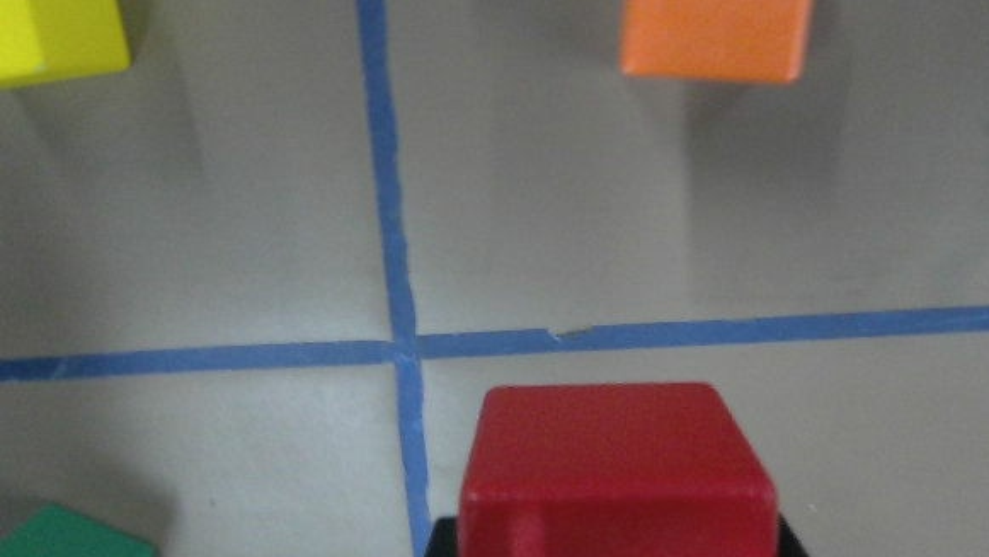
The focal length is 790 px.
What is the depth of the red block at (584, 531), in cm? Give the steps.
True size ≈ 5.0 cm
Edges: (458, 531), (777, 531)
Apparent size = 777 − 458 = 319 px
Depth = focal length × true size / apparent size = 790 × 5.0 / 319 = 12.4 cm
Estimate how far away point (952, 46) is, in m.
0.261
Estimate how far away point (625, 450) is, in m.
0.132
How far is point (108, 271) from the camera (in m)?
0.295
